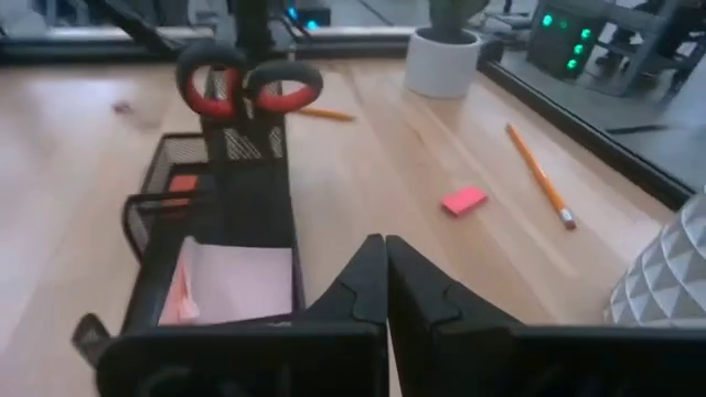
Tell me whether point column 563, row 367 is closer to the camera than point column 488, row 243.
Yes
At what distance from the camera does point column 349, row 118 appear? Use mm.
438 mm
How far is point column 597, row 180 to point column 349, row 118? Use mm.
278 mm
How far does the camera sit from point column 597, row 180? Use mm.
370 mm
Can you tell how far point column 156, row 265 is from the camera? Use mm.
243 mm
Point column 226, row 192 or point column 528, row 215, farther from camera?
Point column 528, row 215
